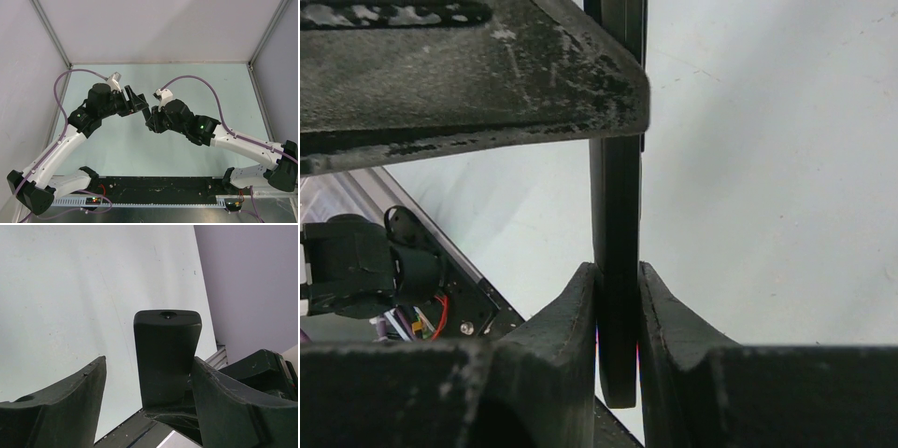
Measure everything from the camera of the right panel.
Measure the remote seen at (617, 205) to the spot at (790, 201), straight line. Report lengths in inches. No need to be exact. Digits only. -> 11
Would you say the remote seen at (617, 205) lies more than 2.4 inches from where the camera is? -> yes
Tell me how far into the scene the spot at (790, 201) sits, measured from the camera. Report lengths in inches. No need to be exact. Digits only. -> 13
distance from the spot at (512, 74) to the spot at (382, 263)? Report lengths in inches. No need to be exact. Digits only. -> 14
